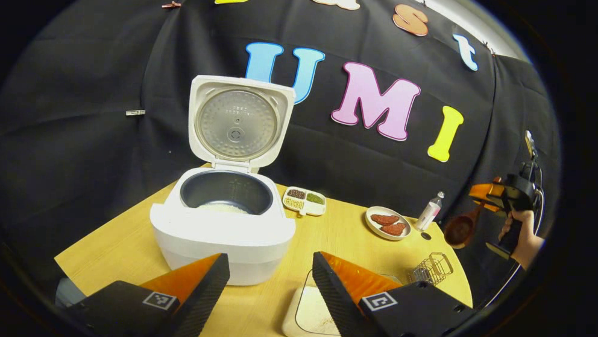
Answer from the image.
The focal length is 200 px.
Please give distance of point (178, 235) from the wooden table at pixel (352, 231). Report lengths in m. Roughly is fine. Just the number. 0.53
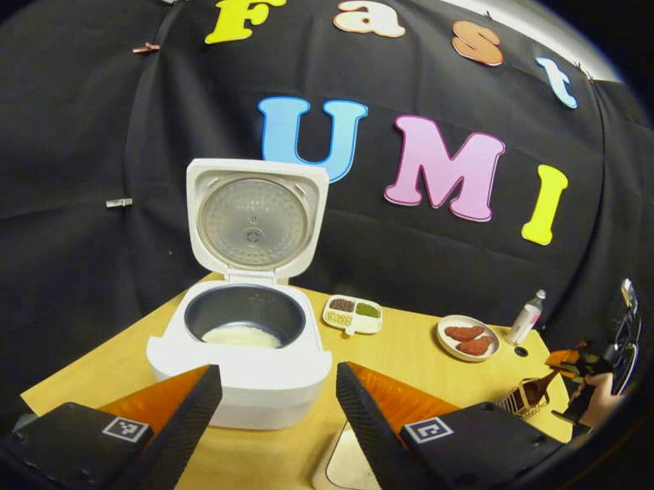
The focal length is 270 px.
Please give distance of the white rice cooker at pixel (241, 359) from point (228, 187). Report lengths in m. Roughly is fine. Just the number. 0.30
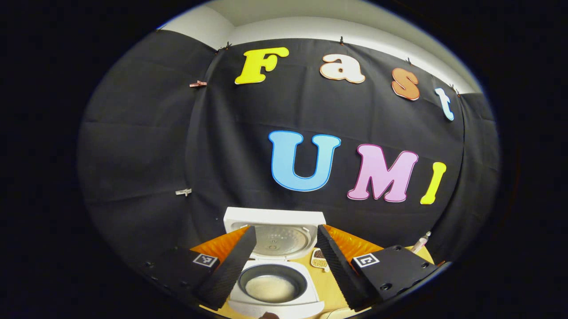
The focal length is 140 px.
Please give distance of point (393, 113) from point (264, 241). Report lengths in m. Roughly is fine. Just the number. 0.84
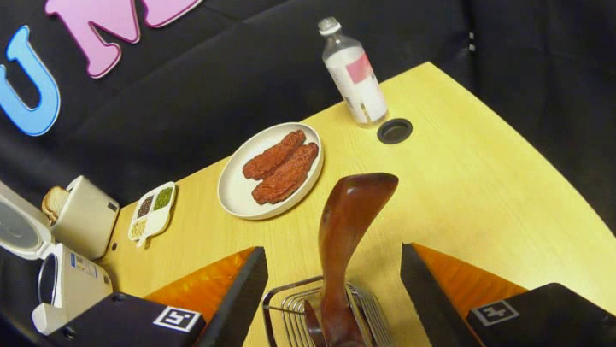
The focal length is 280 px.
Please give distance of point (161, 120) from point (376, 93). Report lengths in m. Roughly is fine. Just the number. 0.53
